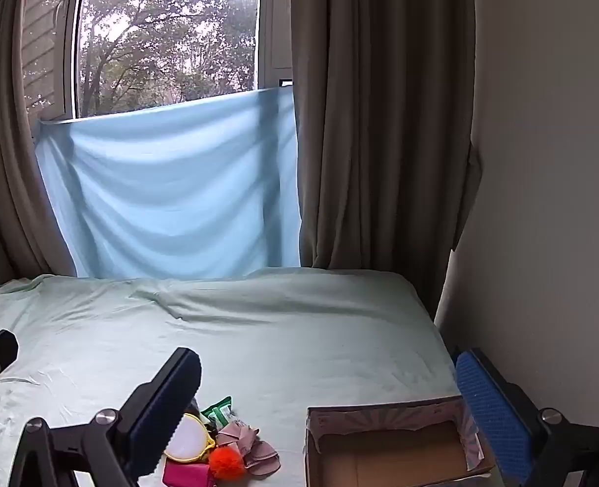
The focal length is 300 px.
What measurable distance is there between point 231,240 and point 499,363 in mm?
1029

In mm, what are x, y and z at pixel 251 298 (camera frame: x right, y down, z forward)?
(-140, 157, 854)

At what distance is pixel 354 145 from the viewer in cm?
81.3

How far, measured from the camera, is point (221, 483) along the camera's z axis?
0.411m

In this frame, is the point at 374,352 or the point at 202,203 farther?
the point at 202,203

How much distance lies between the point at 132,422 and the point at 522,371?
30.69 inches

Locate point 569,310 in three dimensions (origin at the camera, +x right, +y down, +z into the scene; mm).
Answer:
(524, 122, 402)

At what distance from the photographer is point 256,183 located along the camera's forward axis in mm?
1092

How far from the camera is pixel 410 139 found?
0.853 meters

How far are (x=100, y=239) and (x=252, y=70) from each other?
95.3 cm

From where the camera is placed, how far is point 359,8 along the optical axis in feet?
2.099

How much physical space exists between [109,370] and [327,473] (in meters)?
0.605

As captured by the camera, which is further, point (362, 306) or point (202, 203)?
point (202, 203)

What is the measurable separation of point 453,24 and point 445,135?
37.4 centimetres

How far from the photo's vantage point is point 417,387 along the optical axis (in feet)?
1.883

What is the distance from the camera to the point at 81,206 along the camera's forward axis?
42.84 inches

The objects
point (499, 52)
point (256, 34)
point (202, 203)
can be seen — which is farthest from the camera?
point (202, 203)

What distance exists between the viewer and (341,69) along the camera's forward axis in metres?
0.703

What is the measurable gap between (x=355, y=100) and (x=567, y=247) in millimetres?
637

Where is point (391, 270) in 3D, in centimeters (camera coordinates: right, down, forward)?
(33.0, 9.6, 105.5)

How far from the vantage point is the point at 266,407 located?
56.9 centimetres

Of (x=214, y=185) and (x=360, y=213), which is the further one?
(x=214, y=185)

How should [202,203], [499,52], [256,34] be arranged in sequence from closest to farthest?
[499,52]
[256,34]
[202,203]
